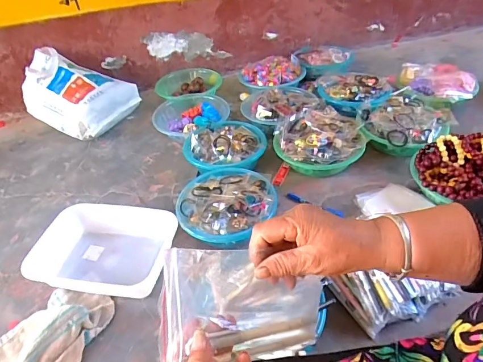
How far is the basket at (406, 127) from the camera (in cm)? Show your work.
Endpoints: (368, 142), (450, 111)
Real size ≈ 24.9 cm
Apparent size = √((450 − 368)² + (142 − 111)²) = 88 px
Focal length ≈ 370 px
Distance from the camera = focal length × real size / apparent size = 370 × 24.9 / 88 = 104.7 cm
